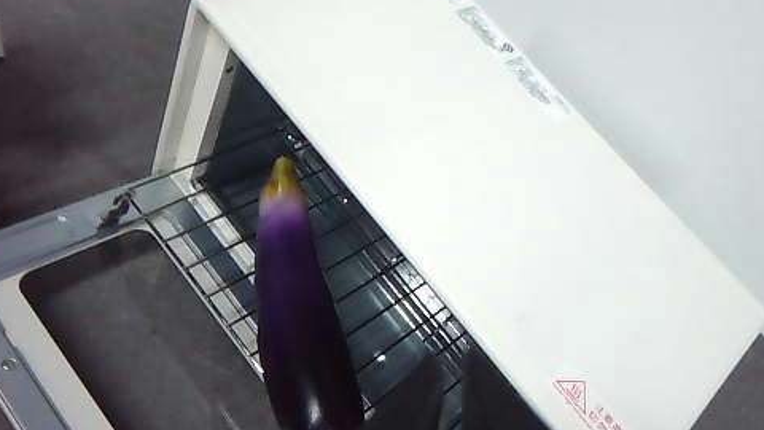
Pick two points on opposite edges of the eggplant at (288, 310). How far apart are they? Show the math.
Physical size: about 4.2 cm
Edges: (259, 319), (331, 299)
Size in pixels = sqrt((331 - 259)^2 + (319 - 299)^2) = 75 px
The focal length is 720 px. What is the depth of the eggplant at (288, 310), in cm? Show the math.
Distance from the camera = focal length * physical size / size in pixels = 720 * 4.2 / 75 = 40.3 cm
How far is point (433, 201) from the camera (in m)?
0.402
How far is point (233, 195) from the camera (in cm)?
52.9
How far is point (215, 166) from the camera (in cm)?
51.4
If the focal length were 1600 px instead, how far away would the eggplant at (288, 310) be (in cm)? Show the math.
Distance from the camera = focal length * physical size / size in pixels = 1600 * 4.2 / 75 = 89.6 cm
